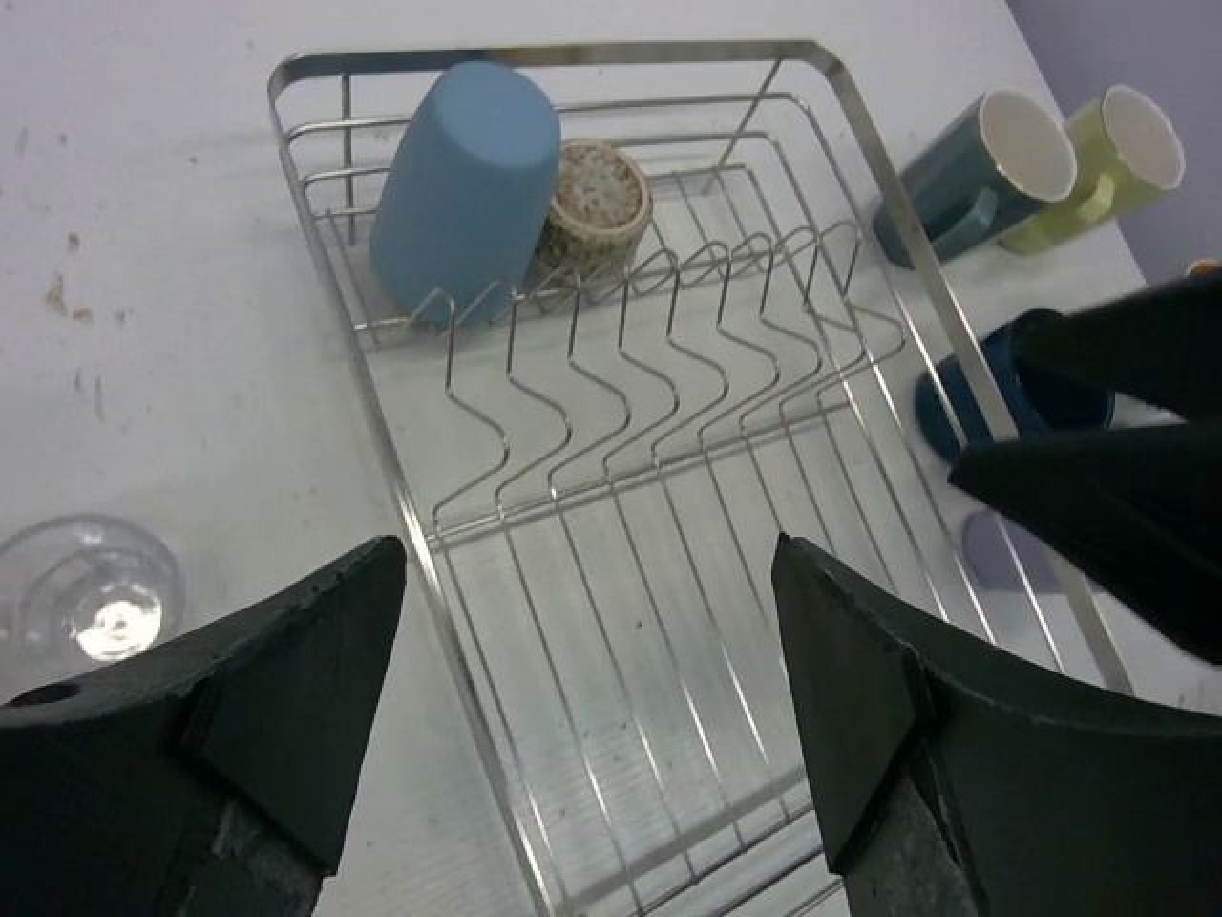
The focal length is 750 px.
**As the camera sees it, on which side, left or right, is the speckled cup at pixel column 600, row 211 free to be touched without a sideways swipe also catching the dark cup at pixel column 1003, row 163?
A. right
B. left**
B

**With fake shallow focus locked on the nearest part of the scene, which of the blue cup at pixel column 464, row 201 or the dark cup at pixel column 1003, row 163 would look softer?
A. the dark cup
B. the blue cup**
A

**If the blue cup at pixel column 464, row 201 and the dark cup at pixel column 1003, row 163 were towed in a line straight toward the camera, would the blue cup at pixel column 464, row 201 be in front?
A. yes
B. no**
A

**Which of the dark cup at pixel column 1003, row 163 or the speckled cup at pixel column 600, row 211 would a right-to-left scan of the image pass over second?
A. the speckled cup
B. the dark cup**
A

